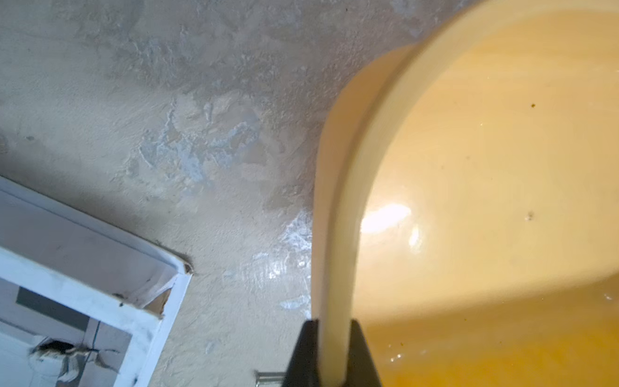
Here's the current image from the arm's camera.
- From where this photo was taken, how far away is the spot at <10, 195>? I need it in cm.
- About 18.8 cm from the camera.
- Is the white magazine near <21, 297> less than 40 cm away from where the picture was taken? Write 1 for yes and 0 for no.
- 1
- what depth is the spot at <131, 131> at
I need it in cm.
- 17.8 cm or so.
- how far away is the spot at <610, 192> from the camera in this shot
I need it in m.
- That's 0.159 m.
